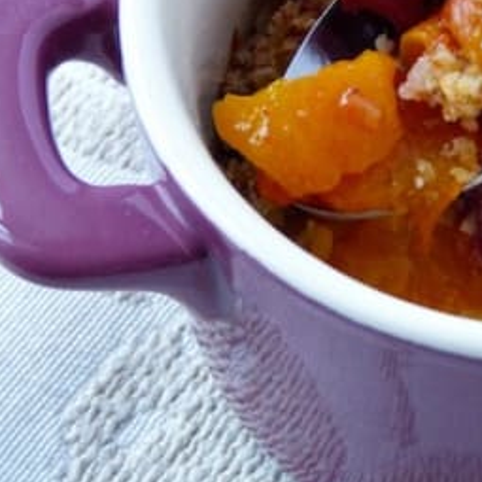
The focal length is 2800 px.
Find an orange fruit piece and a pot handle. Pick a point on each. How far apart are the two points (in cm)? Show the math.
Orange fruit piece: at (316, 123), depth ~ 31.9 cm
Pot handle: at (25, 142), depth ~ 30.4 cm
Gap across the image ~ 3.0 cm
Depth gap = 31.9 - 30.4 = 1.5 cm
Straight-line distance = sqrt(gap across the image**2 + depth gap**2) = sqrt(3.0**2 + 1.5**2) = 3.4 cm
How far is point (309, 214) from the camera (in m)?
0.33
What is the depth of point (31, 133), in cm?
30.5
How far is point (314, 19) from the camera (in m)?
0.34
